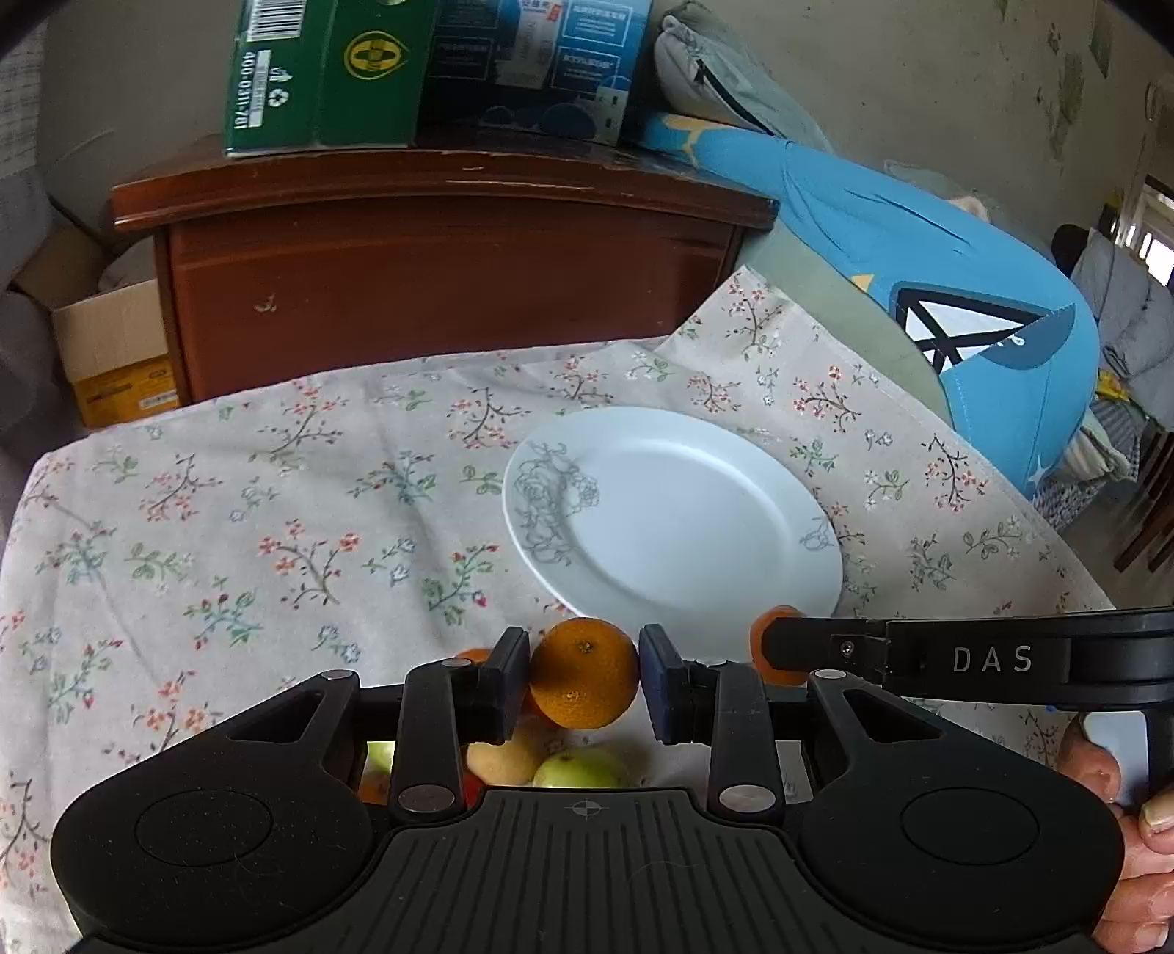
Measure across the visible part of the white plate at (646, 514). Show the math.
Actual size ≈ 20.2 cm
Opposite edges: (511, 460), (836, 602)
Size in the image = √((836 − 511)² + (602 − 460)²) = 355 px
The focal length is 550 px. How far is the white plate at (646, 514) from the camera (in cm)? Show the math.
Depth = focal length × actual size ÷ size in the image = 550 × 20.2 ÷ 355 = 31.3 cm
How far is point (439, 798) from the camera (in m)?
0.061
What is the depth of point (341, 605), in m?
0.234
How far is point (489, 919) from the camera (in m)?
0.041
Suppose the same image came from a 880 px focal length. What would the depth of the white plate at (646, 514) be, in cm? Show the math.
Depth = focal length × actual size ÷ size in the image = 880 × 20.2 ÷ 355 = 50.1 cm
